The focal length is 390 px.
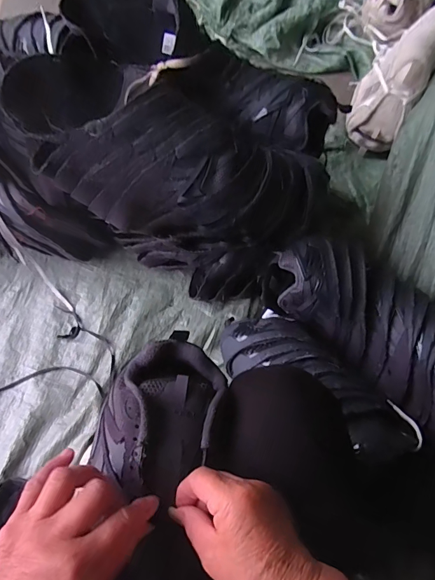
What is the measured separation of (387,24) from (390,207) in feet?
2.215

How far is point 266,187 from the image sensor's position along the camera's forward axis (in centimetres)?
58.4

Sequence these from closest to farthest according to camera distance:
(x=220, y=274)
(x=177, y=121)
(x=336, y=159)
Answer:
(x=177, y=121) → (x=220, y=274) → (x=336, y=159)

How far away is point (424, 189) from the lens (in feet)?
2.551

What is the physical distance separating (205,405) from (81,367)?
19.93 inches

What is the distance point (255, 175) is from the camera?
57.3 centimetres

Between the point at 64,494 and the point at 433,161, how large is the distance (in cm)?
81.6

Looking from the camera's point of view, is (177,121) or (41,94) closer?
(177,121)

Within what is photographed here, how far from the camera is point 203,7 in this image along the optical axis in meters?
1.256

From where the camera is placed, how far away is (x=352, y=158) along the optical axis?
1.016 m

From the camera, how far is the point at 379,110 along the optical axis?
93.6 cm

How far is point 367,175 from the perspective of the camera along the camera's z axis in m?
0.989

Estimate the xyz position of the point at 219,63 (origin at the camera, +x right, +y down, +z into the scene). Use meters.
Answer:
(0.002, -0.354, 0.662)

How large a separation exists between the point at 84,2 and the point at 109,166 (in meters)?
0.334

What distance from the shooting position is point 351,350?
70.5cm

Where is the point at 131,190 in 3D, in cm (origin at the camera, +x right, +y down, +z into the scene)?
(-12.3, -13.8, 57.2)

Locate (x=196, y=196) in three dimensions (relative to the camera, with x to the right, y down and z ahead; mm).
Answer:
(-31, -129, 572)

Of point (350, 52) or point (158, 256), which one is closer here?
point (158, 256)

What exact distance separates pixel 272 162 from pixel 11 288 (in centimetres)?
61.4

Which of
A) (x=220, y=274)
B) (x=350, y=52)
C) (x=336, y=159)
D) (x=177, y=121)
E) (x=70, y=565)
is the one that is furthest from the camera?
(x=350, y=52)

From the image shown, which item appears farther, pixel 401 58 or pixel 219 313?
pixel 401 58

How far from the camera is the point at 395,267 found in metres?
0.808
